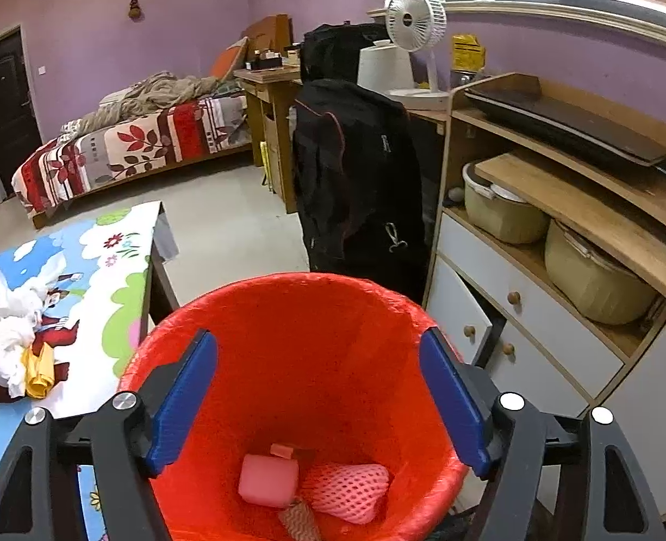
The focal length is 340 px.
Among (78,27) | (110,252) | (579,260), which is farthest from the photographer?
(78,27)

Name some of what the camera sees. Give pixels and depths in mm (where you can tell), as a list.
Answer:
- white desk fan [417,19]: 577 mm
- black bag [360,174]: 679 mm
- bed [131,147]: 1852 mm
- dark door [4,109]

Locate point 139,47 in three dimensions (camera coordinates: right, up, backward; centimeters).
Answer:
(-200.5, 229.7, -247.7)

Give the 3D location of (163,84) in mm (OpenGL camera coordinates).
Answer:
(-1563, 1710, -2460)

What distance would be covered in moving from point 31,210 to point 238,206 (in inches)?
66.65

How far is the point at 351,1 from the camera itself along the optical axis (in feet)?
3.785

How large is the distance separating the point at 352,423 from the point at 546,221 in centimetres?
45.8

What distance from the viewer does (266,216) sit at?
68.06 inches

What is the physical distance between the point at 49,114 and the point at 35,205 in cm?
170.7

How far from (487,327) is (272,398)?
42.7 cm

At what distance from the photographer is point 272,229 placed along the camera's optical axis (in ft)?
5.301

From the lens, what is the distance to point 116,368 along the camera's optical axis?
0.270 m

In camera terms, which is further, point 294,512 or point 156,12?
point 156,12

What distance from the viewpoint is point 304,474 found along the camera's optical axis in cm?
36.2

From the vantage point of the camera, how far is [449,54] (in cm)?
81.2

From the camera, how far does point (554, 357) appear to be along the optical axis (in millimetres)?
471

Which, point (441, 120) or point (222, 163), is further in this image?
point (222, 163)

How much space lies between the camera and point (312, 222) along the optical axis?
0.939 meters
